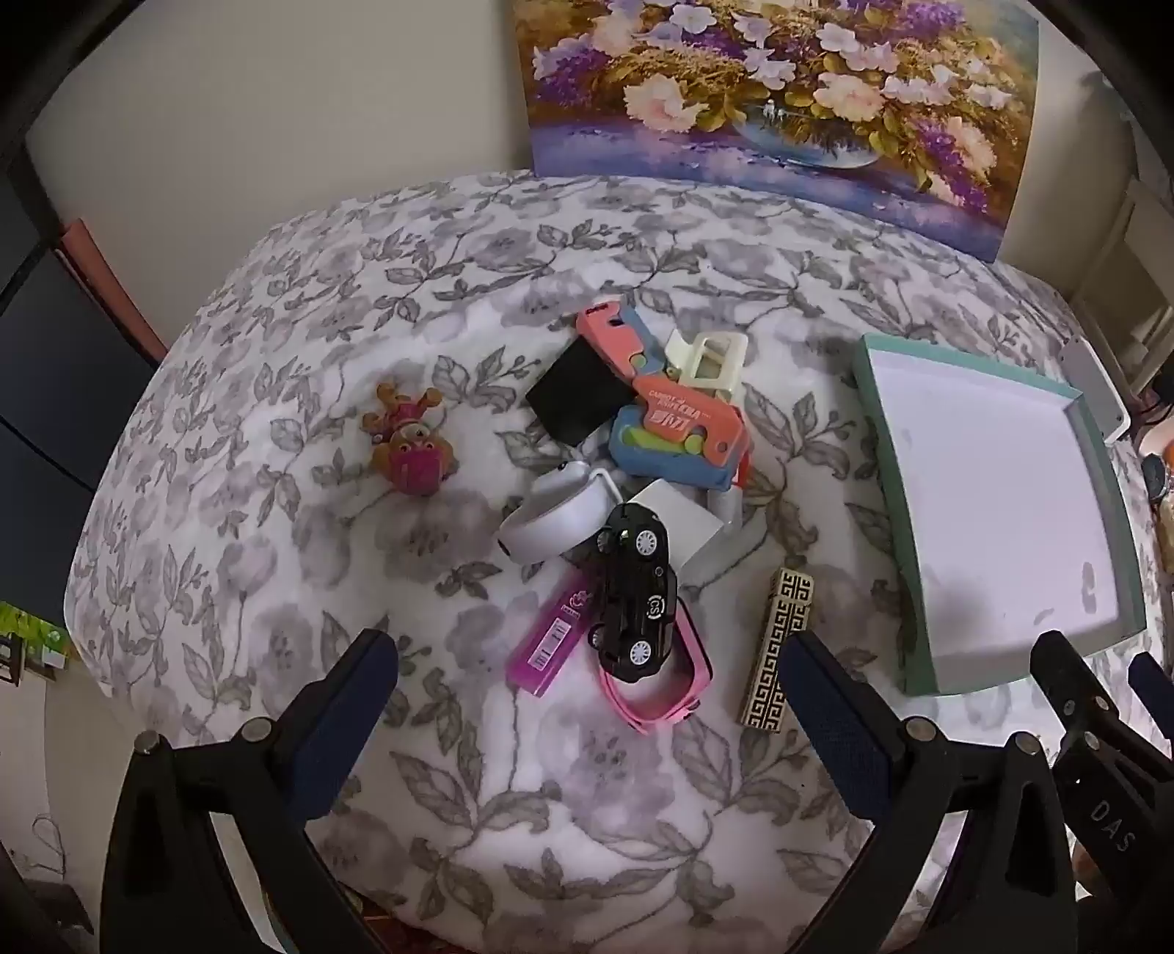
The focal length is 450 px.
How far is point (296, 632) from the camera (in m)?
0.231
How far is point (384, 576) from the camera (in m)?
0.242
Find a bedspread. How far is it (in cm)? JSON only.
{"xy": [242, 541], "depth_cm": 26.2}
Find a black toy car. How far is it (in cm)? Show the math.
Location: (637, 607)
Endpoints: (628, 682), (641, 505)
Size in pixels = √((641 − 628)² + (682 − 505)²) = 177 px
Physical size ≈ 7.3 cm
Depth = focal length × physical size ÷ size in pixels = 450 × 7.3 ÷ 177 = 18.6 cm
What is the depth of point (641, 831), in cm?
17.3
